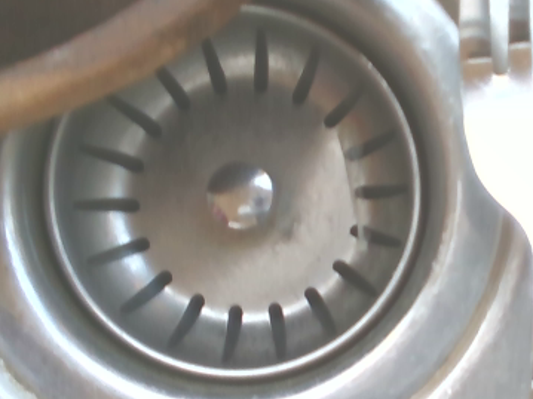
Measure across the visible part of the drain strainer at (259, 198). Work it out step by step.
Physical span ≈ 7.6 cm
Opposite edges: (84, 304), (401, 113)
Span in the image = √((401 - 84)² + (304 - 113)²) = 370 px
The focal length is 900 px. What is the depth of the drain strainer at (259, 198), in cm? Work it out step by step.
Distance = focal length × physical span / span in the image = 900 × 7.6 / 370 = 18.5 cm
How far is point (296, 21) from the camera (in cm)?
18.1
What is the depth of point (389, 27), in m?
0.17
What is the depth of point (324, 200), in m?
0.20
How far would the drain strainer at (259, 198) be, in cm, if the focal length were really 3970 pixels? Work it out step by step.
Distance = focal length × physical span / span in the image = 3970 × 7.6 / 370 = 81.5 cm
